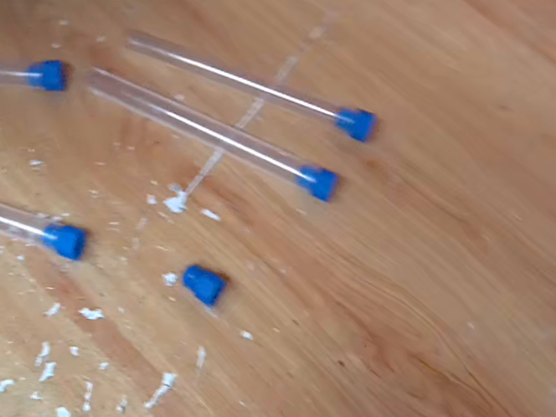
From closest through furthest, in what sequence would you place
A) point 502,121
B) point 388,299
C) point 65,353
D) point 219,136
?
1. point 65,353
2. point 388,299
3. point 219,136
4. point 502,121

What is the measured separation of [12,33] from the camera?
35.9cm

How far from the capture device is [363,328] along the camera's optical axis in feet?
0.991

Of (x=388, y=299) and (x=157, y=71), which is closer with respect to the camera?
(x=388, y=299)

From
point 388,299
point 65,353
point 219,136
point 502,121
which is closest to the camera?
point 65,353

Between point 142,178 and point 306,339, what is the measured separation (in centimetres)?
12.6

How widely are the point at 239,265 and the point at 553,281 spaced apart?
17.5cm

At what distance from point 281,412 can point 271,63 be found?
0.207 m

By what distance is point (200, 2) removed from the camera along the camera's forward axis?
39.2 centimetres

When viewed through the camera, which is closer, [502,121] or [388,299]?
[388,299]

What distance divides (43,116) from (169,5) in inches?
4.42

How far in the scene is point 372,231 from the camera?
33.0cm

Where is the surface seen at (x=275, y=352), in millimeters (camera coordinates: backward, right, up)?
(-287, -3, -70)

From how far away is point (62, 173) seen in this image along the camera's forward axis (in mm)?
317

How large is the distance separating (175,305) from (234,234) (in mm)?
51

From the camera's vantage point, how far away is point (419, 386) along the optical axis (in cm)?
29.2

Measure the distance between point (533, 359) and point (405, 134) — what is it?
0.463 feet

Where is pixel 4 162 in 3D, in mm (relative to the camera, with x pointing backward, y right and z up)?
(-315, -159, 25)

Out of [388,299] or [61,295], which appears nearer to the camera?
[61,295]

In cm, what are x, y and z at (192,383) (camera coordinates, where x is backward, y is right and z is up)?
(-27.3, -4.4, -8.3)

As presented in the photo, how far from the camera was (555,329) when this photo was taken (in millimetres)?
320

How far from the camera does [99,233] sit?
30.4cm

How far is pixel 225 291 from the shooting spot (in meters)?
0.299
